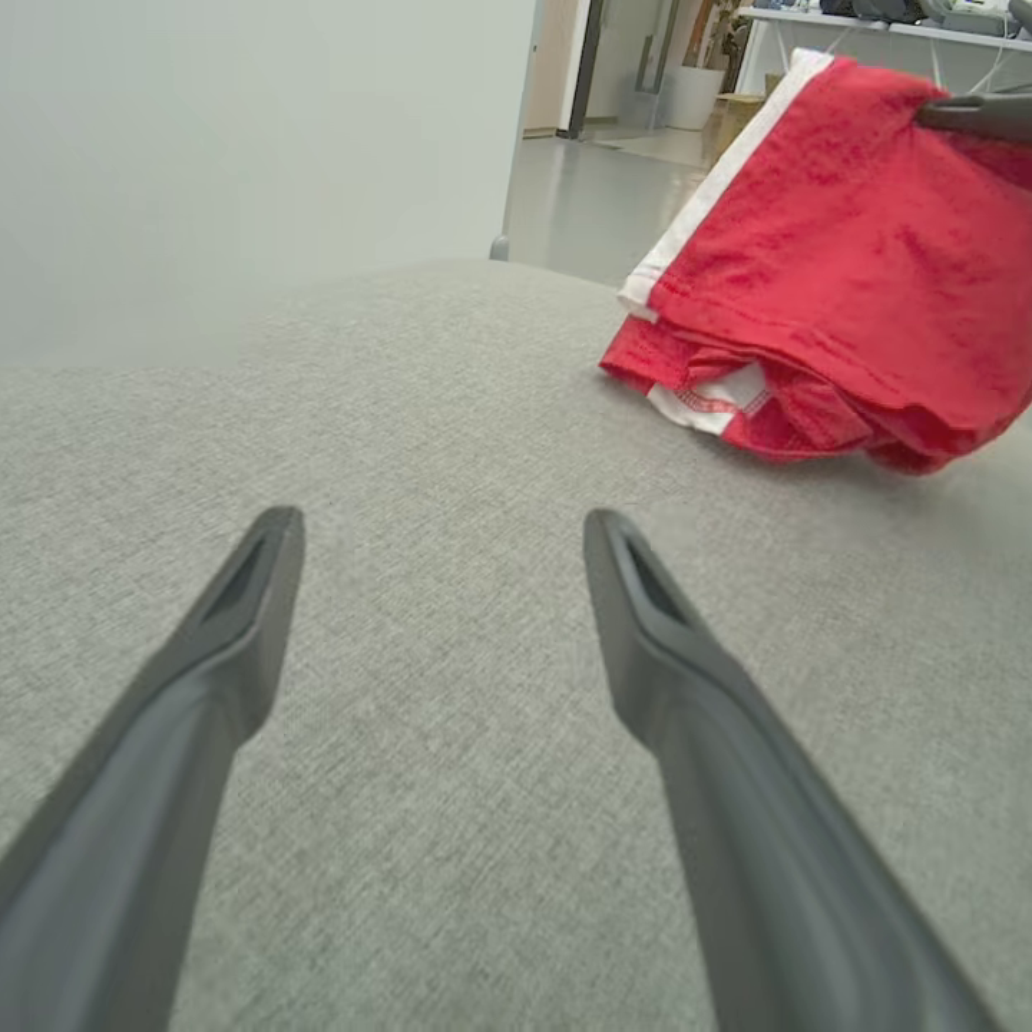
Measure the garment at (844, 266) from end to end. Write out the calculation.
Physical size ≈ 15.3 cm
Edges: (713, 169), (1029, 403)
Size in the image = √((1029 - 713)² + (403 - 169)²) = 393 px
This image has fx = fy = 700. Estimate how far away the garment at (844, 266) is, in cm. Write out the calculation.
Distance = focal length × physical size / size in the image = 700 × 15.3 / 393 = 27.3 cm
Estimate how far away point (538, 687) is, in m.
0.168
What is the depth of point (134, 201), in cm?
61.6
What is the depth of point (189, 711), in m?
0.071
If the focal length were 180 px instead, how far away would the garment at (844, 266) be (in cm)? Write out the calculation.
Distance = focal length × physical size / size in the image = 180 × 15.3 / 393 = 7.0 cm
